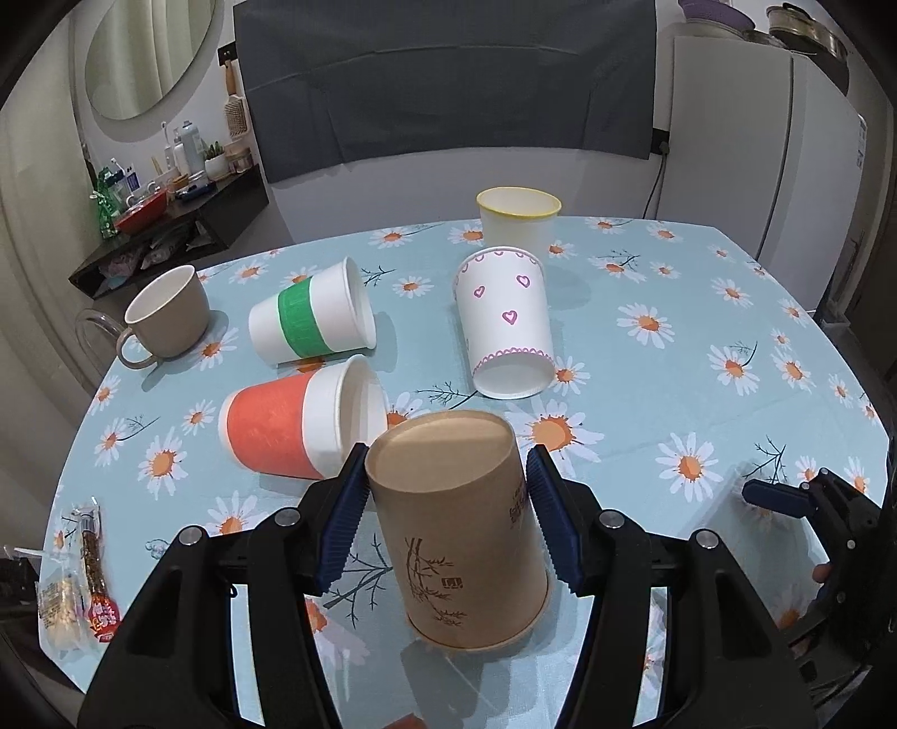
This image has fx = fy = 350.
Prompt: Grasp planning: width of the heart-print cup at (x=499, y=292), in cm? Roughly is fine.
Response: approx. 6 centimeters

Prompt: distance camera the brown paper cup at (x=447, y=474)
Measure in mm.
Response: approx. 95 millimeters

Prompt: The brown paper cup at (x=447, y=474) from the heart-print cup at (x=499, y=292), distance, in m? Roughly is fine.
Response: approx. 0.15 meters

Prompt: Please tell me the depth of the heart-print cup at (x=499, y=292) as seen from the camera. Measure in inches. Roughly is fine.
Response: approx. 9 inches

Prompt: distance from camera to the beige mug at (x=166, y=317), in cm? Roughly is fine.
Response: approx. 25 centimeters

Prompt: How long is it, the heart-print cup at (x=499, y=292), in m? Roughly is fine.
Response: approx. 0.11 meters

